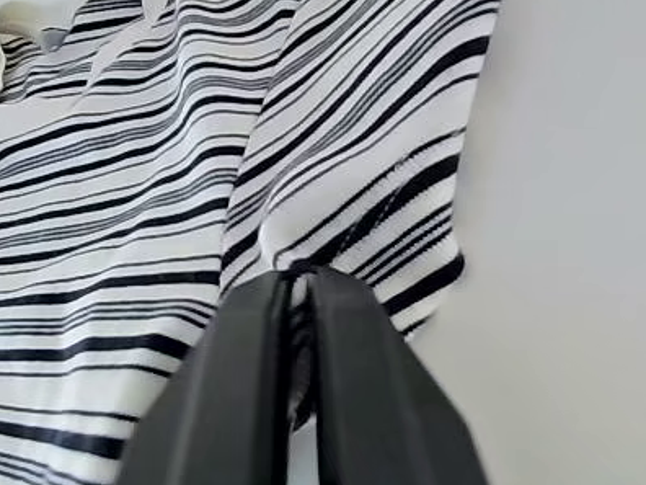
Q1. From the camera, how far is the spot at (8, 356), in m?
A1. ~0.157 m.

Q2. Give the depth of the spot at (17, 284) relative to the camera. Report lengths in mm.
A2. ~172 mm.

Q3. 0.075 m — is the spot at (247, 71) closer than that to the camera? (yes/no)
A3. No.

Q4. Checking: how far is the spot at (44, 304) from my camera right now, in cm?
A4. ~16.1 cm.

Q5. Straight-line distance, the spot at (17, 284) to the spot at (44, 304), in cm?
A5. ~2.0 cm.

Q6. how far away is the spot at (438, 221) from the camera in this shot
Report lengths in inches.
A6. ~4.3 in.

